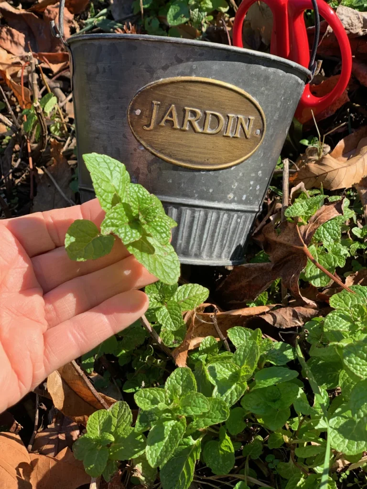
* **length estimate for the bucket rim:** 6 inches.
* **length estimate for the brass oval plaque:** 3 inches.
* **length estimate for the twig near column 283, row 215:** 4 inches.
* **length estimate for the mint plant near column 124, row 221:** 3 inches.
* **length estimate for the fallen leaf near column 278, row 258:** 4 inches.
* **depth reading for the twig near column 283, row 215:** 16 inches.
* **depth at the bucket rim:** 13 inches.
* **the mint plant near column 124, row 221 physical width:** 2 inches.
